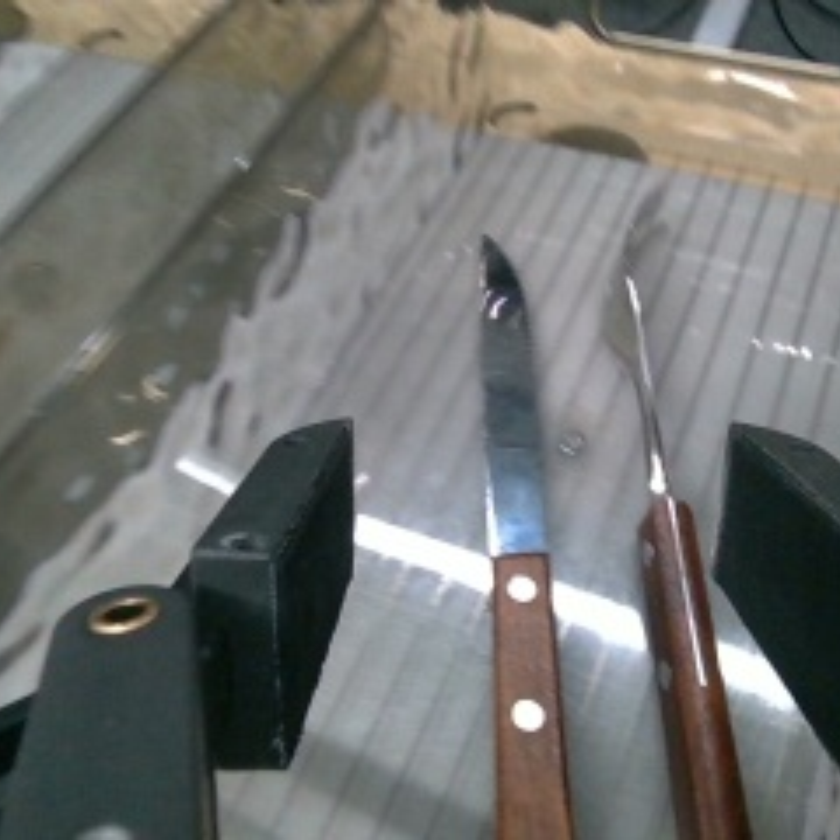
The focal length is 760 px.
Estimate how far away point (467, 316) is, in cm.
22.8
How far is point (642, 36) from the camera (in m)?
0.241
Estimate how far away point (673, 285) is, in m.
0.226
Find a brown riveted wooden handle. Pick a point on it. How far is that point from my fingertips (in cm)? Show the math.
Where the fingertips would meet: at (521, 464), depth ≈ 11.2 cm
Brown riveted wooden handle: at (526, 659), depth ≈ 16.3 cm
Ahead = object depth - fingertip depth = 16.3 - 11.2 = 5.1 cm
Right of the fingertips ≈ 0.5 cm
Down from the fingertips ≈ 4.5 cm
Distance = √(ahead² + right² + down²) = √(5.1² + 0.5² + 4.5²) = 6.8 cm
